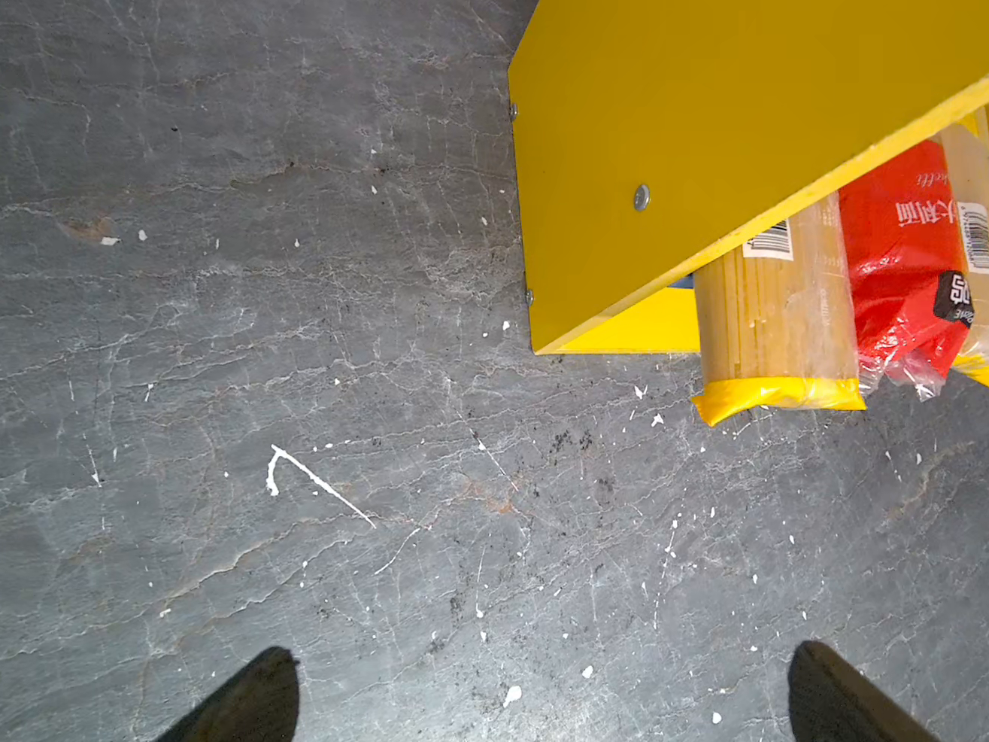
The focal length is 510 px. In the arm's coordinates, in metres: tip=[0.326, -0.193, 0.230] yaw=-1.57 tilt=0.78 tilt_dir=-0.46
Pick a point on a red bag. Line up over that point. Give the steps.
Red bag: at (899, 208)
Spot straight below the gripper: (386, 569)
Error right in the image ≈ 0.195 m
Error up in the image ≈ 0.156 m
Image right, in the arm's axes = (cos(yaw), sin(yaw)) = (cos(-1.57), sin(-1.57)) = (0.001, -1.000)
Image up, in the arm's axes = (-sin(yaw), cos(yaw)) = (1.000, 0.001)
Move = error right * image right + error up * image up = 0.195 * (0.001, -1.000) + 0.156 * (1.000, 0.001) = (0.156, -0.195) m
New position = tip + move = (0.326, -0.193) + (0.156, -0.195) = (0.482, -0.388) m
Distance to move = sqrt(0.156^2 + (-0.195)^2) = 0.250 m
Lined up to begin with (within 0.02 m)? 0.250 >= 0.02, so no
